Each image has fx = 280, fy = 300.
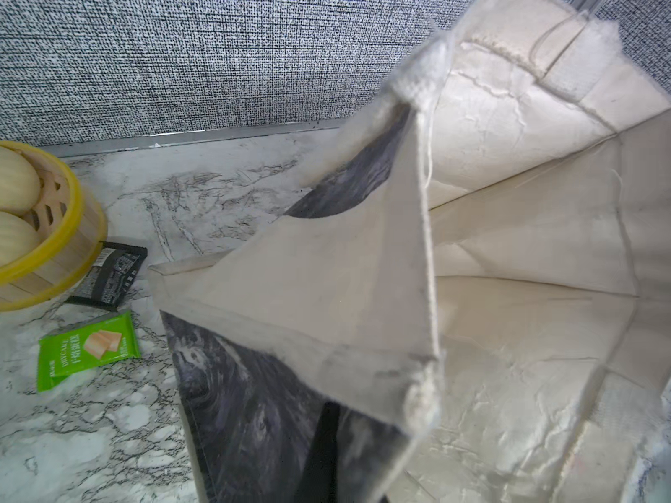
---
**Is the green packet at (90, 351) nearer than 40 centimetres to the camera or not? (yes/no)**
Yes

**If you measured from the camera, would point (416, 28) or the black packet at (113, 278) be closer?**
The black packet at (113, 278)

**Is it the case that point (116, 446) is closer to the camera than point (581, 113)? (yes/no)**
No

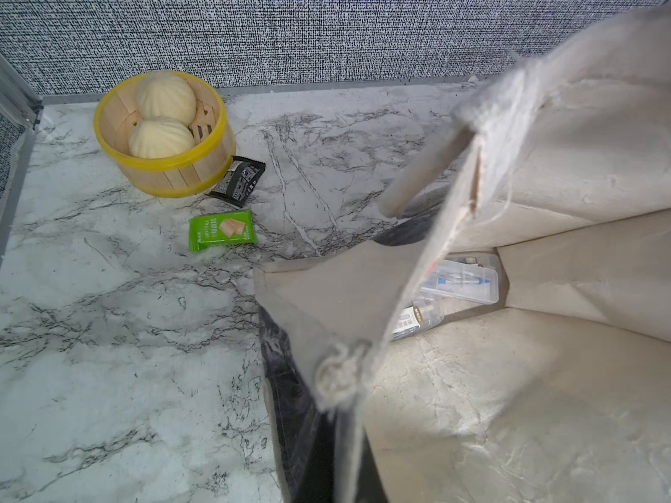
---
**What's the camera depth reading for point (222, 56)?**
Around 47.1 centimetres

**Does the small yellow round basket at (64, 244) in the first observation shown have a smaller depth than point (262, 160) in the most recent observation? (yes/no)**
Yes

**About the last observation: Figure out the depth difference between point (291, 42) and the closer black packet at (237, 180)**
Around 9.4 centimetres

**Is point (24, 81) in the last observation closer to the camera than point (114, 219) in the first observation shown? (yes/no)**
No

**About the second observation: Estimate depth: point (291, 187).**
Around 41.7 centimetres

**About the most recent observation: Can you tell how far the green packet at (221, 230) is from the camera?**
Around 36.2 centimetres

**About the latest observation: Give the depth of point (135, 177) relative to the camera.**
Around 36.1 centimetres

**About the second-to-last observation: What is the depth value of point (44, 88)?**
Around 34.3 centimetres

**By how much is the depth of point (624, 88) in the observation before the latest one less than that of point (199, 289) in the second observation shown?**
20.7 centimetres

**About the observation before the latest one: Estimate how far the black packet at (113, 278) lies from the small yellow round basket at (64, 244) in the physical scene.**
Around 5.2 centimetres

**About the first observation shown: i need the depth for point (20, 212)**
Around 29.4 centimetres

